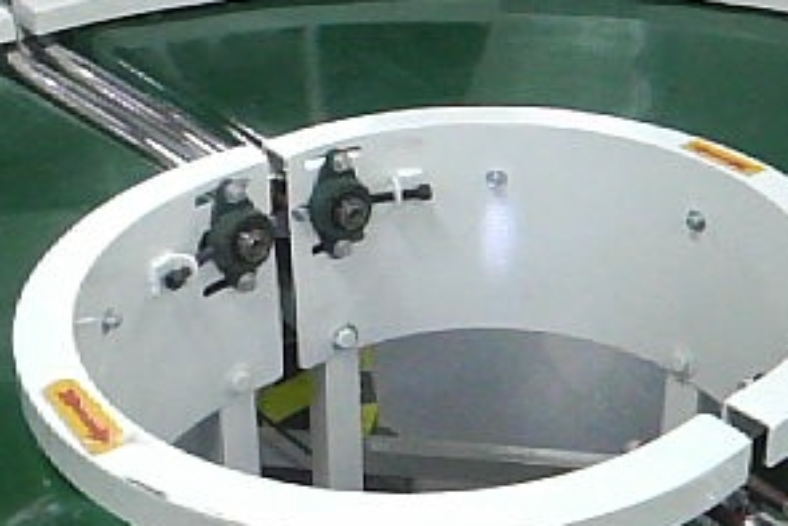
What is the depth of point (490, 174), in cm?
126.4
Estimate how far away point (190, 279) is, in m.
1.11
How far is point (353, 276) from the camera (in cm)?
126.7
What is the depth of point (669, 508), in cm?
75.9
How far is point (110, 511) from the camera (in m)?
0.79
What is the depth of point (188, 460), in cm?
77.7
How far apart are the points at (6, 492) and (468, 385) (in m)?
1.50
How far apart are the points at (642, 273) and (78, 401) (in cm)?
58.8
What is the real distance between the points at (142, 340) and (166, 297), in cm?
4.2
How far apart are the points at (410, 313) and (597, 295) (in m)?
0.19
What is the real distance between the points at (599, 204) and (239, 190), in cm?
34.1
